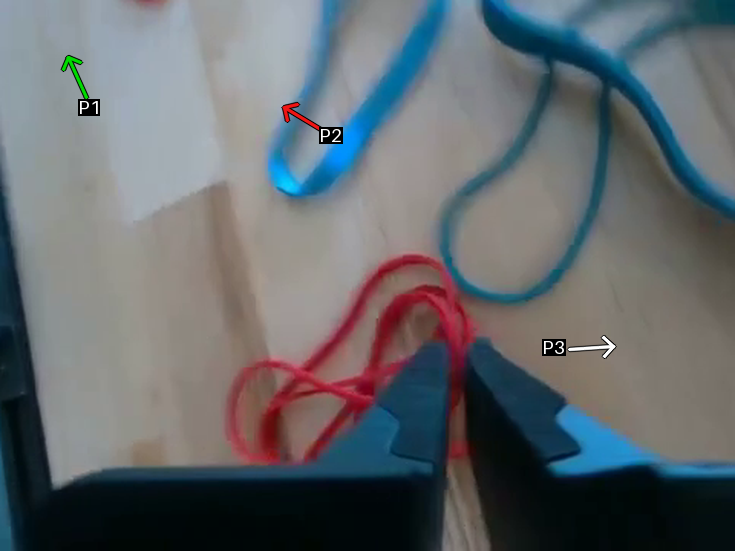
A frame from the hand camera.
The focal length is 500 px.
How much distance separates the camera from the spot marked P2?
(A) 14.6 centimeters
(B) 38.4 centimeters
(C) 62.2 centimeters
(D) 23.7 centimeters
(A)
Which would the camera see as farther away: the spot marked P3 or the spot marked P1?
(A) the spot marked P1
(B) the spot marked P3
(A)
